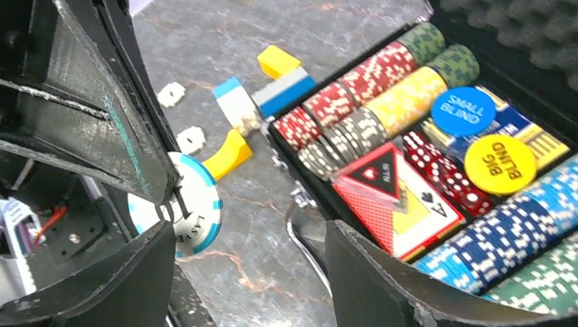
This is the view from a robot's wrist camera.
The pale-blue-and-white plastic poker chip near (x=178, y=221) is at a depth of 145 millimeters.
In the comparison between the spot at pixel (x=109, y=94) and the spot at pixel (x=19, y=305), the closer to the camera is the spot at pixel (x=19, y=305).
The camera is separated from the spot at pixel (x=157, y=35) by 608 millimeters.
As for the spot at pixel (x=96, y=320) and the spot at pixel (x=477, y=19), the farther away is the spot at pixel (x=477, y=19).
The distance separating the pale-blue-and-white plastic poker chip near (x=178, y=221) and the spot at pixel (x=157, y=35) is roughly 534 millimeters.
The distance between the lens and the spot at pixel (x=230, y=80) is 468 millimeters.
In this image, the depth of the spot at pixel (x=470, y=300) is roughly 79 millimeters.
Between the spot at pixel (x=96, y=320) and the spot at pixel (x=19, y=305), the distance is 14 millimeters.
